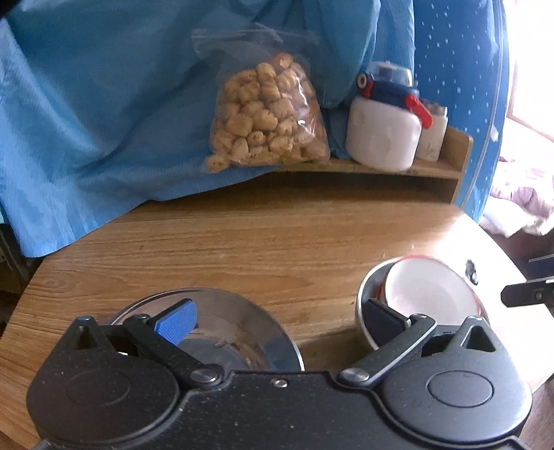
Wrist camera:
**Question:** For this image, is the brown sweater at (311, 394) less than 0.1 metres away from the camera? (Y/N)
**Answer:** I don't see the brown sweater anywhere in the frame.

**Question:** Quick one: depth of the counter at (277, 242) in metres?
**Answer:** Maybe 0.317 metres.

